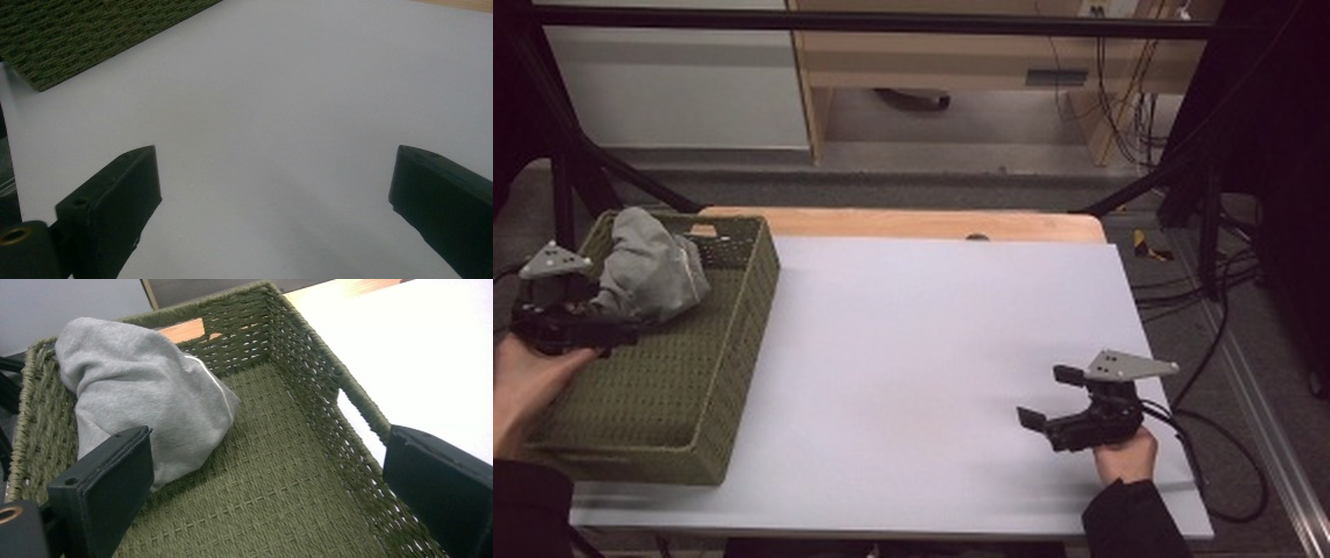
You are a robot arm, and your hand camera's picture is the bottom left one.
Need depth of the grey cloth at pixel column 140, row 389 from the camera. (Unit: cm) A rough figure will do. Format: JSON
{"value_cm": 21}
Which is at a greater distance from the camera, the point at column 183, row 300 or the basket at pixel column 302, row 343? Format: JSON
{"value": "point at column 183, row 300"}
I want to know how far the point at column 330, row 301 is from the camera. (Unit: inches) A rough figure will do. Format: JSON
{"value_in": 18}
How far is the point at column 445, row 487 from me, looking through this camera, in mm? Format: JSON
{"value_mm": 68}
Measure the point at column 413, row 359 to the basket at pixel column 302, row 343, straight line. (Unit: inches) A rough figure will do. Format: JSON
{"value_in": 9}
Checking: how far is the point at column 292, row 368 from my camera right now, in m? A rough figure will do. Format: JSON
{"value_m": 0.31}
